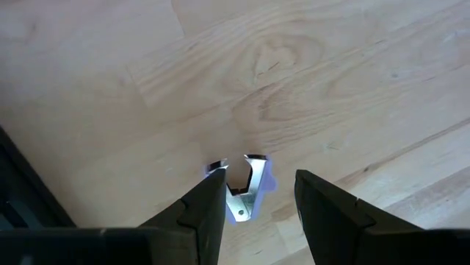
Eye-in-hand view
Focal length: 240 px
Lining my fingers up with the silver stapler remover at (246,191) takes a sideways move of 0.4 centimeters left.
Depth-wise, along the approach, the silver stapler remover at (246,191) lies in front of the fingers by 4.6 centimeters.
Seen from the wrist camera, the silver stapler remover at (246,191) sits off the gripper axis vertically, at 3.8 centimeters down.
